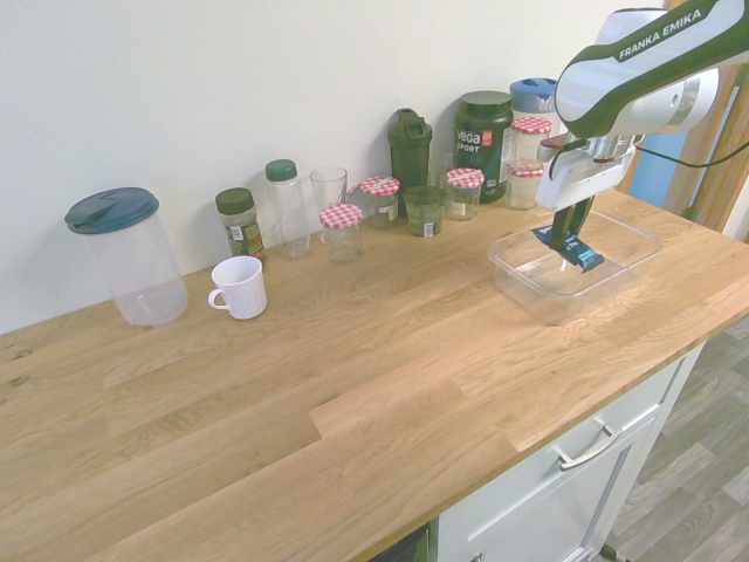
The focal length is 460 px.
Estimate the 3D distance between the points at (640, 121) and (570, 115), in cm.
7.6
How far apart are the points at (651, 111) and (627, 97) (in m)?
0.062
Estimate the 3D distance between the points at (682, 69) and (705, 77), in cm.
13.2
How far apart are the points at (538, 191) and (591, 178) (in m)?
0.090
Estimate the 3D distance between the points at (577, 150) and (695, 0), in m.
0.258
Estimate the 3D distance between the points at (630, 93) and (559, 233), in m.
0.306
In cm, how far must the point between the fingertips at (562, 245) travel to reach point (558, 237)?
3.4
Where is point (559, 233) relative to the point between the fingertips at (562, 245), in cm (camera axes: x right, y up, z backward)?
-1.7, 1.6, 3.3
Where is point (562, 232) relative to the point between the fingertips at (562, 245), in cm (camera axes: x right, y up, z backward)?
-1.5, 1.8, 3.8
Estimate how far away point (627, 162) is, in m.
0.730
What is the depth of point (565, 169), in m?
0.631
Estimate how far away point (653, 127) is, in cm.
53.5
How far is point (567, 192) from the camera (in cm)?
66.0
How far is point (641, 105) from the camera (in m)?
0.506
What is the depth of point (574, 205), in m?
0.708
